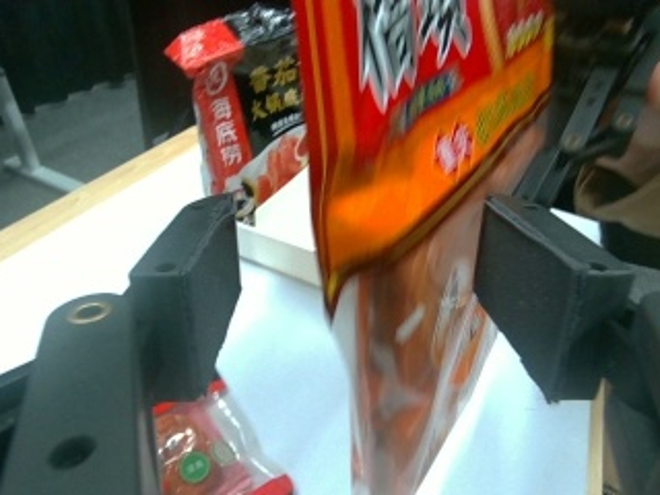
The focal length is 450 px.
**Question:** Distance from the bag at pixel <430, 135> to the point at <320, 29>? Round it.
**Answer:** Just about 5cm.

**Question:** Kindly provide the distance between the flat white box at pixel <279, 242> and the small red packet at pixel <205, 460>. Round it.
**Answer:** approx 18cm

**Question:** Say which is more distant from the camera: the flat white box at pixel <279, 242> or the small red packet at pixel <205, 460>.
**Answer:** Probably the flat white box.

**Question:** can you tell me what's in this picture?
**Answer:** a dark gripper is around a red and orange packet with a clear lower part, over a white table with a red and black packet, a low white box and a small clear and red packet.

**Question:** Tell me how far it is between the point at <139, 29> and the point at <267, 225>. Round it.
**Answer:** About 114cm, straight-line.

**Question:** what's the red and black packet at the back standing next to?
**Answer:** a low white box

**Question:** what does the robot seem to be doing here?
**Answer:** handling a packaged snack

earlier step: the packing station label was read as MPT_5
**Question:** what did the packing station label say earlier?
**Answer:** the packing station label said MPT_5.

